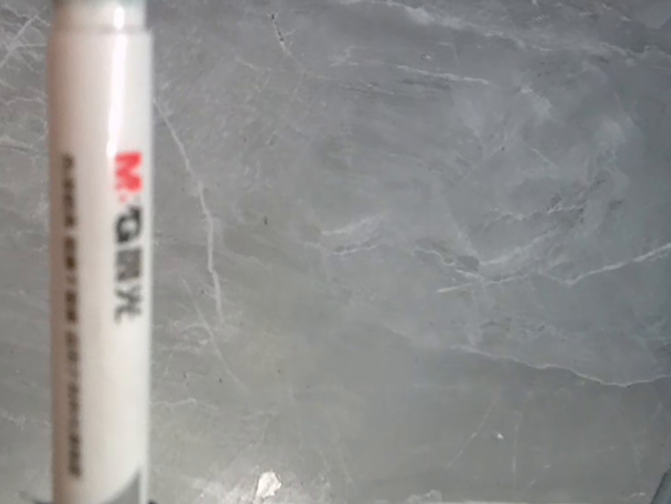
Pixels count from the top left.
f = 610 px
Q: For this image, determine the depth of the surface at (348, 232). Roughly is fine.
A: 0.27 meters, roughly.
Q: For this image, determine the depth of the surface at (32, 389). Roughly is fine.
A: 0.18 meters, roughly.
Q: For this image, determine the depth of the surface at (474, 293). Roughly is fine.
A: 0.30 meters, roughly.
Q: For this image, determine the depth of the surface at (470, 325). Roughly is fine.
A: 0.29 meters, roughly.
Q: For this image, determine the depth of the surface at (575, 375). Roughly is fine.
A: 0.32 meters, roughly.
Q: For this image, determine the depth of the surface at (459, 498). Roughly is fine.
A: 0.27 meters, roughly.
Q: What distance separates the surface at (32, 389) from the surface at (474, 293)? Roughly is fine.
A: Looks like 0.19 meters.
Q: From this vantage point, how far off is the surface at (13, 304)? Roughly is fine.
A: I'd estimate 0.18 meters.
